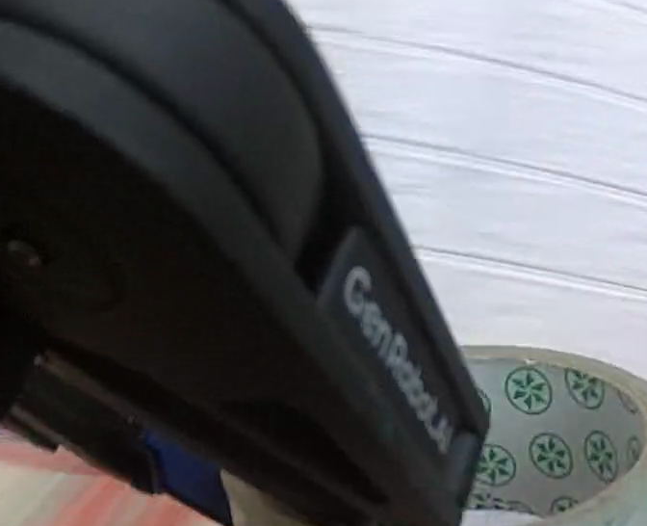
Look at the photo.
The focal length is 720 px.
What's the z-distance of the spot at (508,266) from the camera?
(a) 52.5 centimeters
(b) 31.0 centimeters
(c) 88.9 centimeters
a
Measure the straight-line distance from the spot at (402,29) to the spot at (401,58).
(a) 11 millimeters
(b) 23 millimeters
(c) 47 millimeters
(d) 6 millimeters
b
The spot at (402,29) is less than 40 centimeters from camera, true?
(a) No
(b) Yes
a
